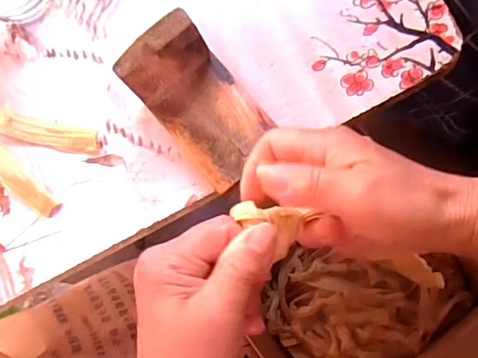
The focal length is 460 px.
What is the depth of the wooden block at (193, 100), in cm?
32.1
